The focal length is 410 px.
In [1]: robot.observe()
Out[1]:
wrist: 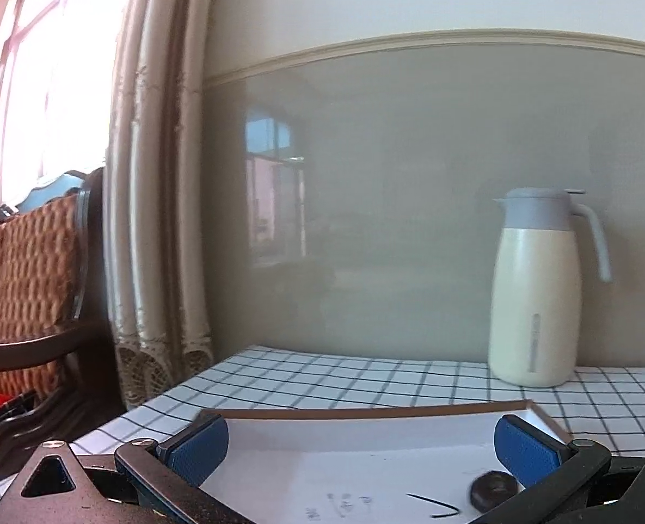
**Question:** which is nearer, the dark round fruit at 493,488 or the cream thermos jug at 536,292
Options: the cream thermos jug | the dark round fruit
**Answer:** the dark round fruit

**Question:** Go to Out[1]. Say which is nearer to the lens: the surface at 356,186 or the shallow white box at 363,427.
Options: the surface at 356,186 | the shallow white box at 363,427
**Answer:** the shallow white box at 363,427

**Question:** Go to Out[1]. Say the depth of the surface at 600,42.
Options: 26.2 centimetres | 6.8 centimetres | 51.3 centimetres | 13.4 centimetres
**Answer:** 51.3 centimetres

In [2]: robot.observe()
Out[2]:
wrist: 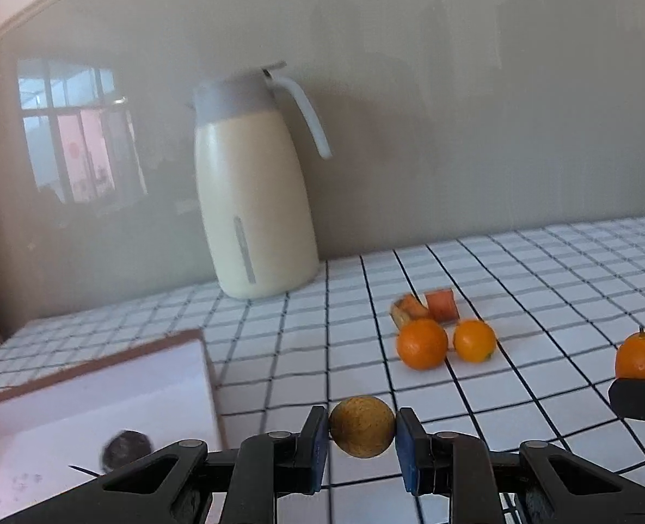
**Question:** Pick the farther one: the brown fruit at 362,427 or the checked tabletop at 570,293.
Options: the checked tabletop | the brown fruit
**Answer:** the checked tabletop

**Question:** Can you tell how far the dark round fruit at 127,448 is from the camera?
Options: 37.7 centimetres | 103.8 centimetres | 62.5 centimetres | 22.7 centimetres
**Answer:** 22.7 centimetres

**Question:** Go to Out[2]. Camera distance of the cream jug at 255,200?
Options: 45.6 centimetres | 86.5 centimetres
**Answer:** 45.6 centimetres

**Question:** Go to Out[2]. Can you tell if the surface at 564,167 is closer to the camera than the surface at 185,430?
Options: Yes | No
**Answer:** No

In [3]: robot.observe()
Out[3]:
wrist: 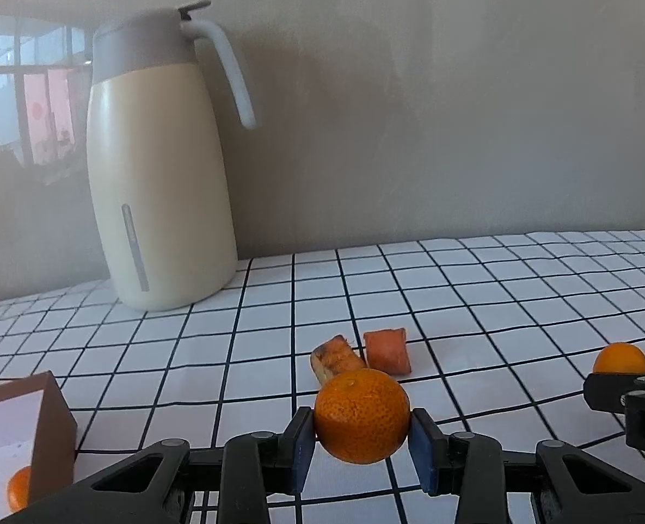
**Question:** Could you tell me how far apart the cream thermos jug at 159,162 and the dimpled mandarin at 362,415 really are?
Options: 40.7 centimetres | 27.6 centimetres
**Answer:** 27.6 centimetres

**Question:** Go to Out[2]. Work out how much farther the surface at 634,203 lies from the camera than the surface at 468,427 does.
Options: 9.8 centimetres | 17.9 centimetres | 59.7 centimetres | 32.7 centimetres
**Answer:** 32.7 centimetres

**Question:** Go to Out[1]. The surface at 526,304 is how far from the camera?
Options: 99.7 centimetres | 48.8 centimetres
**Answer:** 48.8 centimetres

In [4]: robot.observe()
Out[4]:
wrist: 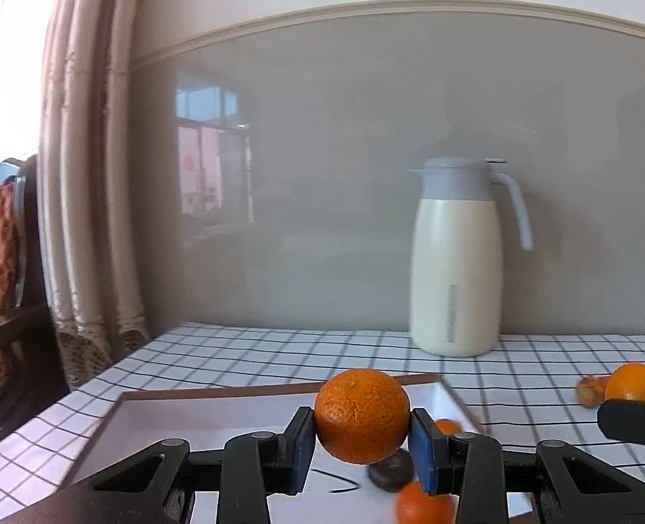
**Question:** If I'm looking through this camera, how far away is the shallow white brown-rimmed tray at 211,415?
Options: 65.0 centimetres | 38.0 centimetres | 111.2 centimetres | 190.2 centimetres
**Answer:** 38.0 centimetres

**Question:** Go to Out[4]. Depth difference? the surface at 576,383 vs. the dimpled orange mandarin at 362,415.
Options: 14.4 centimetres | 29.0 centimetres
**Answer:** 29.0 centimetres

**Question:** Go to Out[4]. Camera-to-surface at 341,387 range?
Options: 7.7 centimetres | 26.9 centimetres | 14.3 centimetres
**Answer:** 14.3 centimetres

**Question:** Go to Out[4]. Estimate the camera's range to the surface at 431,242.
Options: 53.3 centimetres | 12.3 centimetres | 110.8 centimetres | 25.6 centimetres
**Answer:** 53.3 centimetres

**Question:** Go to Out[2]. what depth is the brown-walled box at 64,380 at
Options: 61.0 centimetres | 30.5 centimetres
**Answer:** 30.5 centimetres

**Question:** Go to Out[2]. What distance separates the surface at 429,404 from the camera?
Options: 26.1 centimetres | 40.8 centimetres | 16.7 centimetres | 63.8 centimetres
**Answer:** 26.1 centimetres

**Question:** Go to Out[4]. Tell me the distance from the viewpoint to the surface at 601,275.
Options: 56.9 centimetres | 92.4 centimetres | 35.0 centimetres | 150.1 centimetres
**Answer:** 56.9 centimetres

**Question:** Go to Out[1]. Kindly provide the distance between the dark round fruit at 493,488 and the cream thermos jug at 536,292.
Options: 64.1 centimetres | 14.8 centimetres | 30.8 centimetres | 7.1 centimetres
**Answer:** 30.8 centimetres

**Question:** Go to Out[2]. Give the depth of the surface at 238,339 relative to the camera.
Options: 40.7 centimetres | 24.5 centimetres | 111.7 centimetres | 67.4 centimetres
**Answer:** 40.7 centimetres

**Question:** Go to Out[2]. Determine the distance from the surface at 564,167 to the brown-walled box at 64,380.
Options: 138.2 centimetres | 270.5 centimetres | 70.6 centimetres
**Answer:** 70.6 centimetres

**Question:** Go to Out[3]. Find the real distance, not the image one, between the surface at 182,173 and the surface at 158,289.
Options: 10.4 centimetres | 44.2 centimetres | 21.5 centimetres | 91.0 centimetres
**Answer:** 10.4 centimetres

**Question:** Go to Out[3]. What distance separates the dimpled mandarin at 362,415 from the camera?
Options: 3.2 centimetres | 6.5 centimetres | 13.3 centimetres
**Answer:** 13.3 centimetres

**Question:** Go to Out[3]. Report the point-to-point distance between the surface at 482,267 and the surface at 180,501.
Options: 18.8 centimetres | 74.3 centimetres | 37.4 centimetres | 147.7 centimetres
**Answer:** 37.4 centimetres

